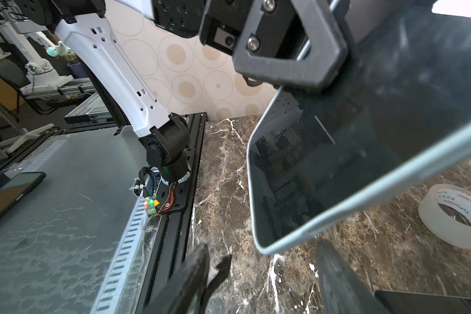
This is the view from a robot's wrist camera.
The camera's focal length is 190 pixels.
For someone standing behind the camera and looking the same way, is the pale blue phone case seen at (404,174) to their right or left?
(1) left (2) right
(2)
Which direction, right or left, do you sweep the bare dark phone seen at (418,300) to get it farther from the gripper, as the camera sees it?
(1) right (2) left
(1)
